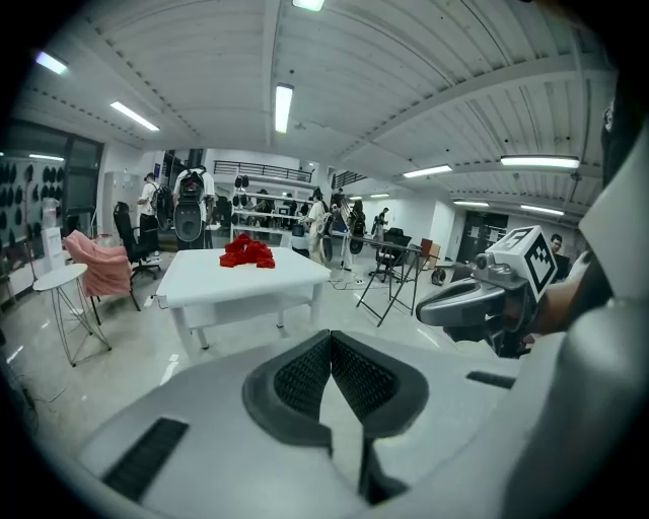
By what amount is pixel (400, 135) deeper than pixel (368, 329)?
0.67m
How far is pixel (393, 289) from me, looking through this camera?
2.76m
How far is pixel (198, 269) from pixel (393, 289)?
2.92m
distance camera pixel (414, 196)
5.25m
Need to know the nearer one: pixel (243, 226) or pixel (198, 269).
pixel (198, 269)
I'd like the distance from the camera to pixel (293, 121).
2.34m
